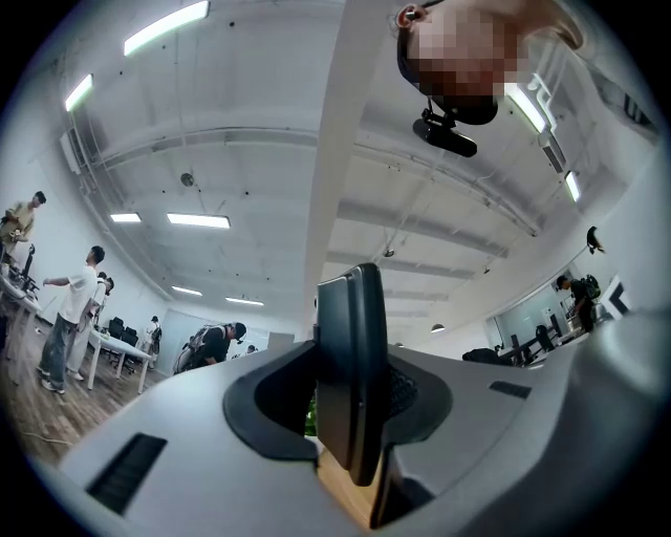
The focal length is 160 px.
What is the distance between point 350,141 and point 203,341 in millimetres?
2700

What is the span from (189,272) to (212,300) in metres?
1.43

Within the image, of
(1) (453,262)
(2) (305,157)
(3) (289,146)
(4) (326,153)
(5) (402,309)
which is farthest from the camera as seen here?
(5) (402,309)

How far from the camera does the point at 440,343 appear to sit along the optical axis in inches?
223.42

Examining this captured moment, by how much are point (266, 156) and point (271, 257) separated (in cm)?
258.7

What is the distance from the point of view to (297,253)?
13.002 feet

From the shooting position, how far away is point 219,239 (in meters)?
3.54

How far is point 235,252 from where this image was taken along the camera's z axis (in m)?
3.92

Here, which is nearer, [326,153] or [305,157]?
[326,153]

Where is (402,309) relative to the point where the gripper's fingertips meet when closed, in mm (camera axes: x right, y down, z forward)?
(2978, 1879, 6413)

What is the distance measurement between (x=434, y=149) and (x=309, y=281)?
2548 mm

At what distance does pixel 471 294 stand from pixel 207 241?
28.776ft

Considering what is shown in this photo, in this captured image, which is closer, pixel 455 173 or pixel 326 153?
pixel 326 153

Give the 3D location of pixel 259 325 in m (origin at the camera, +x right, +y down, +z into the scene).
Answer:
(-2.879, 2.313, 5.606)

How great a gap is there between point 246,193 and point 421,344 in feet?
28.77

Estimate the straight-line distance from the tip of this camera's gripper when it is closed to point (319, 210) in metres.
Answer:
1.15

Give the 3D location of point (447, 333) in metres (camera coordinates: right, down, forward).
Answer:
(4.720, 2.803, 5.520)

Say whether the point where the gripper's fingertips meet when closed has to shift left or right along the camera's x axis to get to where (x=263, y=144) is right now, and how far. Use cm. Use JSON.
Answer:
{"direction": "left", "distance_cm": 95.5}

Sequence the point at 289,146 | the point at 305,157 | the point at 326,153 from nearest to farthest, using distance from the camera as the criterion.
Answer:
the point at 326,153
the point at 289,146
the point at 305,157

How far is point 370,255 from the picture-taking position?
407.9cm

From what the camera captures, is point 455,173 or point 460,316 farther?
point 460,316

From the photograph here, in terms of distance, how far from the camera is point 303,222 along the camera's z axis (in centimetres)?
320.6

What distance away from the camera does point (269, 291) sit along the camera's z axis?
560.1 cm

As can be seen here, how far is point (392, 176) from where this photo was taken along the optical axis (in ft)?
7.62

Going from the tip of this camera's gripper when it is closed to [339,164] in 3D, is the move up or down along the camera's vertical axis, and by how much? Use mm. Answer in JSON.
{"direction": "up", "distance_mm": 680}

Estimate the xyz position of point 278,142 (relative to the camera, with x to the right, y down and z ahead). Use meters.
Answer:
(-0.740, -1.653, 1.736)

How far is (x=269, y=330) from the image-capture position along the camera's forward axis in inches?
222.46
